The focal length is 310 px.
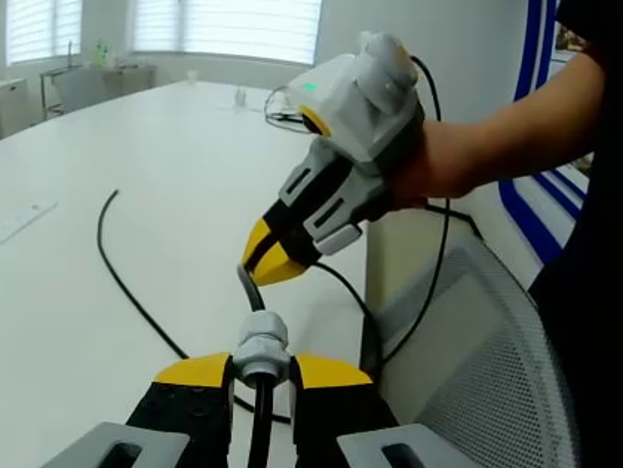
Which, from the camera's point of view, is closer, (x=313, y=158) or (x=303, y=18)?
(x=313, y=158)

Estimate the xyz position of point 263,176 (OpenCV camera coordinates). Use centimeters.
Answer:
(-11.2, -13.6, 72.5)

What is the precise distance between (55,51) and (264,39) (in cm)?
273.6

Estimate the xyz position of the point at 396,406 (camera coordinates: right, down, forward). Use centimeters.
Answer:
(10.3, 19.4, 31.1)

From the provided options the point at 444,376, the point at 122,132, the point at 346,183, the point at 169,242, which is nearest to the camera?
the point at 346,183

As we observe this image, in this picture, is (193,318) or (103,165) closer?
(193,318)

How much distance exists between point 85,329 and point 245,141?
75.2 cm

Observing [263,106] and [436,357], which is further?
[263,106]

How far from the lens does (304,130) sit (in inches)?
45.86

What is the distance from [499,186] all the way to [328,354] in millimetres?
2384

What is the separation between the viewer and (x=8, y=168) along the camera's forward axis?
20.41 inches

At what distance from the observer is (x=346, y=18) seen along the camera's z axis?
1922 millimetres

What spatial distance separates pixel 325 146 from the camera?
250mm

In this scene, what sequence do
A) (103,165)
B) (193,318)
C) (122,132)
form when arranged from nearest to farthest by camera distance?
(193,318)
(103,165)
(122,132)

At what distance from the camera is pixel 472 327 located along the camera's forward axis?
0.290 meters

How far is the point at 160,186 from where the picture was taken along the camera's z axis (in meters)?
0.593

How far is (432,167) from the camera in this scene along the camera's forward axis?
22.0 centimetres

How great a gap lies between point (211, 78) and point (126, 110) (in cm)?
151.4

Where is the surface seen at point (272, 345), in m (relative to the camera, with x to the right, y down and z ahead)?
(-0.014, 0.044, 0.119)

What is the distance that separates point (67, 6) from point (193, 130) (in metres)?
3.392

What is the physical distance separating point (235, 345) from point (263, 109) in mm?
1233

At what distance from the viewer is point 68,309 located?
295 mm

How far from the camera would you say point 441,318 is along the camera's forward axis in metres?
0.334
